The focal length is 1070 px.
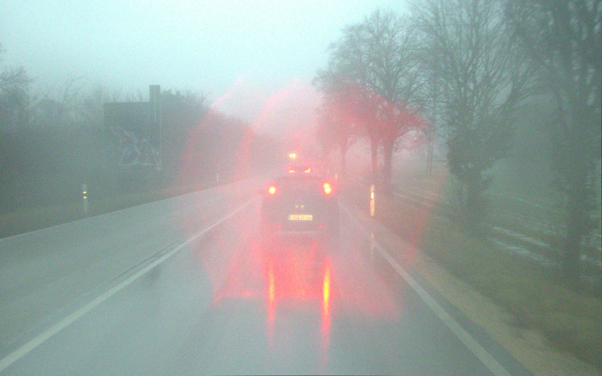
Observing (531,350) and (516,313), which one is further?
(516,313)

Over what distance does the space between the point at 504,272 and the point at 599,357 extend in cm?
718

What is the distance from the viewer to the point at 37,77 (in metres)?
71.9

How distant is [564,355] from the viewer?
30.1 feet

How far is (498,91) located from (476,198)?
11.6ft

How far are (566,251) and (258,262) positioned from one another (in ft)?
22.0

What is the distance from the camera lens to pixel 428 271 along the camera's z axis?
16.5 m

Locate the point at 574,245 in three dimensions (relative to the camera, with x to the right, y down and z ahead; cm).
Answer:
(584, 129, 2278)

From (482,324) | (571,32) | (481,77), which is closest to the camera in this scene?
(482,324)

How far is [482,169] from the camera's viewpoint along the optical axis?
35327 mm

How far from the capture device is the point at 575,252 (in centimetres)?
2275

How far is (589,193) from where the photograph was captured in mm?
22645

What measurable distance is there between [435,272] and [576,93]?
814cm

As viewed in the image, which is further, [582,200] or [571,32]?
[582,200]

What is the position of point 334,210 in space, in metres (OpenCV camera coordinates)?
(0.70, 0.52, 21.35)

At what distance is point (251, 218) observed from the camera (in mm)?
21407

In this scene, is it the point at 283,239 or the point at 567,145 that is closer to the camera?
the point at 283,239

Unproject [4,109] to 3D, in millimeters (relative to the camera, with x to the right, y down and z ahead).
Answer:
(-19596, -4938, 71602)

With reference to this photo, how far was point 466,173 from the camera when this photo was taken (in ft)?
116

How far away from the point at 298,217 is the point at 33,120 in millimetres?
53901

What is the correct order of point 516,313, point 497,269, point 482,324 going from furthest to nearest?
point 497,269, point 516,313, point 482,324

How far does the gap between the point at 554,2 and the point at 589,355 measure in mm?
11954

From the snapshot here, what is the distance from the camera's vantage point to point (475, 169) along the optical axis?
35.4 meters
